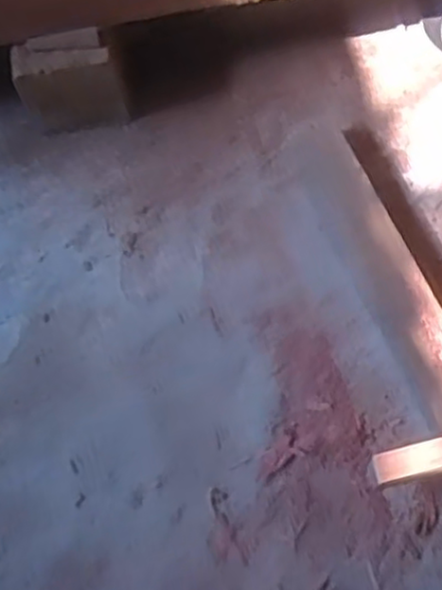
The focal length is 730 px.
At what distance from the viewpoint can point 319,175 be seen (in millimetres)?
1065

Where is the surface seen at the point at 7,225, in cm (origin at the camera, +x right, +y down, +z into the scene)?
(-31.5, -10.6, 114.2)

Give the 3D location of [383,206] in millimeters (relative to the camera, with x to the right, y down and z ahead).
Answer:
(236, -128, 1026)

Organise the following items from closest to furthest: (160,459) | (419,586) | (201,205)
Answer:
(419,586)
(160,459)
(201,205)

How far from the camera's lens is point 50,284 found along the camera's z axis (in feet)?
3.596

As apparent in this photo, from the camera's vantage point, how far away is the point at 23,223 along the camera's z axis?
1139mm

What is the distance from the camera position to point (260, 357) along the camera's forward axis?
1.020 meters

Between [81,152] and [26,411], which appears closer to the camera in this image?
[26,411]

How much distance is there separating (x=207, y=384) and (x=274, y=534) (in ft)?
0.702

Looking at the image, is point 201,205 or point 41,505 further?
point 201,205

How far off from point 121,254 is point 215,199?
0.522ft

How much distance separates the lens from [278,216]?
107.2 centimetres

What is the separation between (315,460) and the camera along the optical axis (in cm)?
95.7

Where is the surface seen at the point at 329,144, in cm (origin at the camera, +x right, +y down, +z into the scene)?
(16.4, -22.7, 107.2)

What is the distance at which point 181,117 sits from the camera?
1.157 metres

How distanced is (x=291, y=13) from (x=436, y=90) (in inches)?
10.55

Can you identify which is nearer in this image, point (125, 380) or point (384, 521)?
point (384, 521)

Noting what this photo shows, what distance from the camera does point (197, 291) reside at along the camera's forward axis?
3.500ft

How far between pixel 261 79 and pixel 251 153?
132 mm

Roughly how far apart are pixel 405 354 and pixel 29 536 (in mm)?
531

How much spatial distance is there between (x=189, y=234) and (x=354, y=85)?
1.198 feet

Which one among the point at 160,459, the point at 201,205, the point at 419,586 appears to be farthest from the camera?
the point at 201,205

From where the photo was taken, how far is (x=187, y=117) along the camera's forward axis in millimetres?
1156
